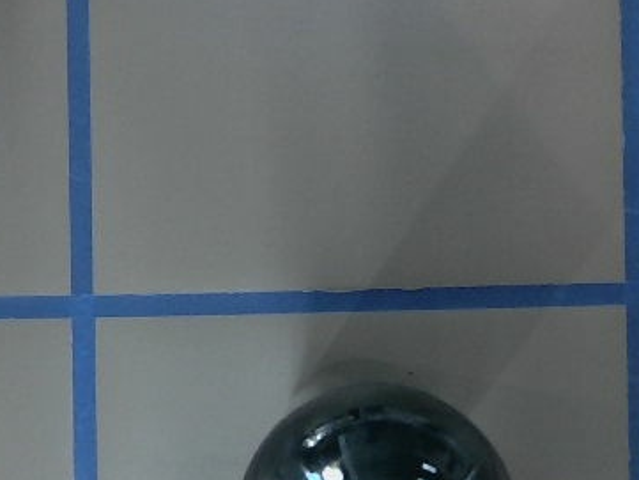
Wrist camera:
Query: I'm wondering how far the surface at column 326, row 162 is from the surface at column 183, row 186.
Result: about 0.064 m
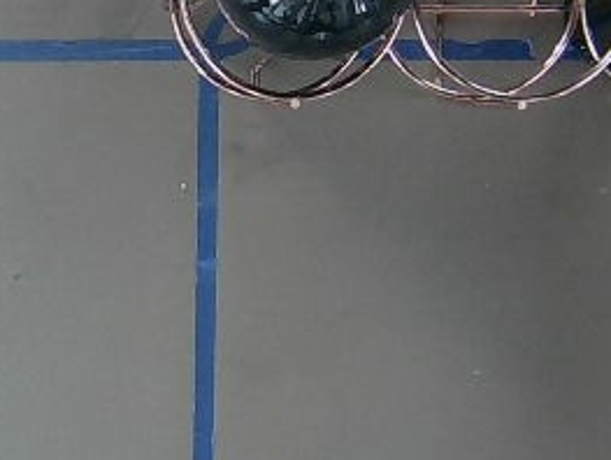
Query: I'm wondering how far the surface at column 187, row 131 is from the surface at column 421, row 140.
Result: about 0.113 m
